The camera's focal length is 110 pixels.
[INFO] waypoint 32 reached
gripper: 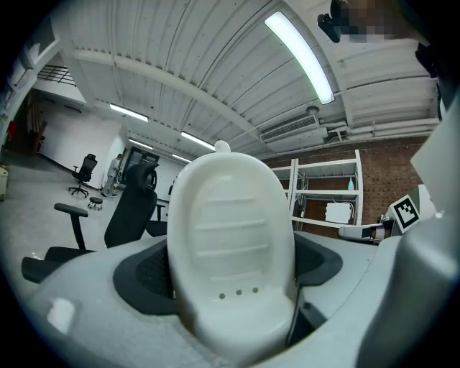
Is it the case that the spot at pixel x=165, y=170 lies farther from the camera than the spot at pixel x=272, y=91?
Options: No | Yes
Yes

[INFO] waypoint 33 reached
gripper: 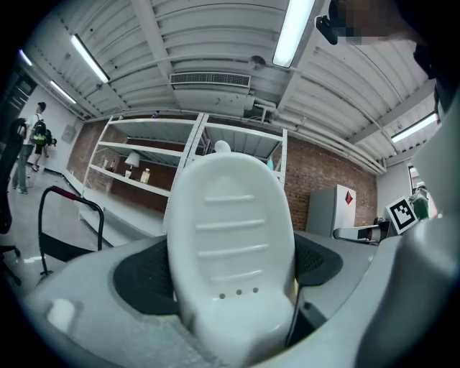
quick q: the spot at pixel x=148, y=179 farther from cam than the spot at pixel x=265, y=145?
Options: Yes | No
Yes

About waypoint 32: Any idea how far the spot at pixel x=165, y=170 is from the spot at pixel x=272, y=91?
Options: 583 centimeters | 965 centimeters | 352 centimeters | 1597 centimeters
583 centimeters

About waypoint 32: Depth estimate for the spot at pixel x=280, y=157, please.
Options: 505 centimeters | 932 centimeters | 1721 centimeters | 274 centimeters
274 centimeters

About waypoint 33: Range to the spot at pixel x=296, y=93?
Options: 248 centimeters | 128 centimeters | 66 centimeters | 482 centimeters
128 centimeters

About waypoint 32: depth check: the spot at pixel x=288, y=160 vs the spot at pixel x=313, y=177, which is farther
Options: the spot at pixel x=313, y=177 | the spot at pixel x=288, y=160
the spot at pixel x=288, y=160

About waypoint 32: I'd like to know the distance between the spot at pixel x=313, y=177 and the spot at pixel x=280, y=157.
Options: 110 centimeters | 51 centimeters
110 centimeters

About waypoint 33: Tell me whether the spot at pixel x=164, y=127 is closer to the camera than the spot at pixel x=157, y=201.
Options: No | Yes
Yes

